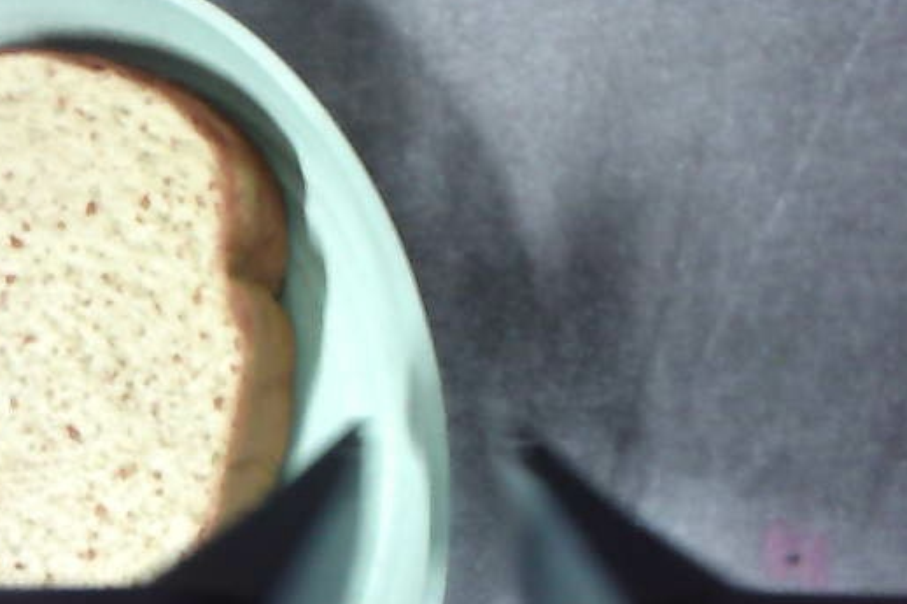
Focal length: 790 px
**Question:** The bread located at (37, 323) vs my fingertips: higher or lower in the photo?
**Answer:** higher

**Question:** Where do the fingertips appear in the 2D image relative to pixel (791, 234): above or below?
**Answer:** below

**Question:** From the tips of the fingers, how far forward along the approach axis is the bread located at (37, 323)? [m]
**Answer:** 0.032 m

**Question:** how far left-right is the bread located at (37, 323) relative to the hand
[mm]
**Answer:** 81 mm to the left

